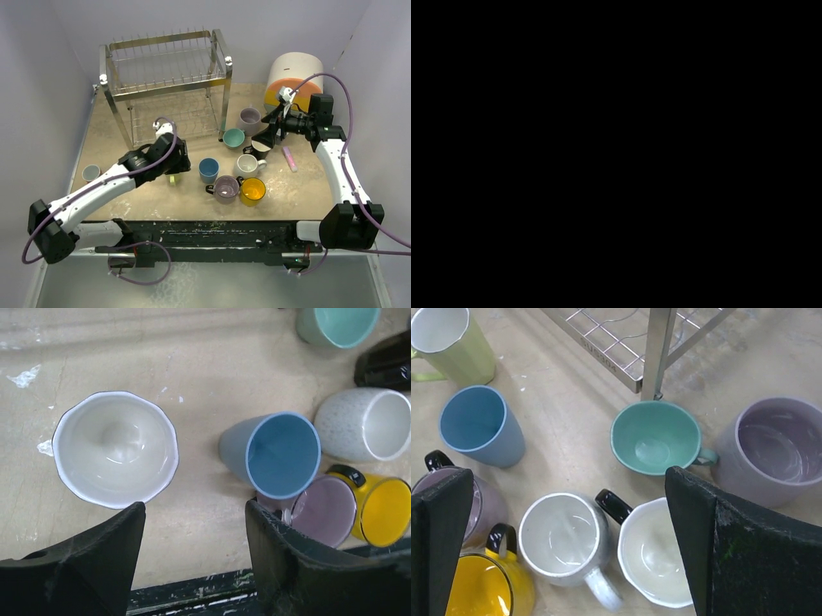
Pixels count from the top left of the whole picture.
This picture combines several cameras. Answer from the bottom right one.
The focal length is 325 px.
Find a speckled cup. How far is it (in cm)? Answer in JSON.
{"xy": [565, 544], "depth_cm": 37.9}
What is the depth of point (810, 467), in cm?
33.2
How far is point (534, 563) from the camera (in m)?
0.303
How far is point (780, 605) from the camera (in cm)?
6.9
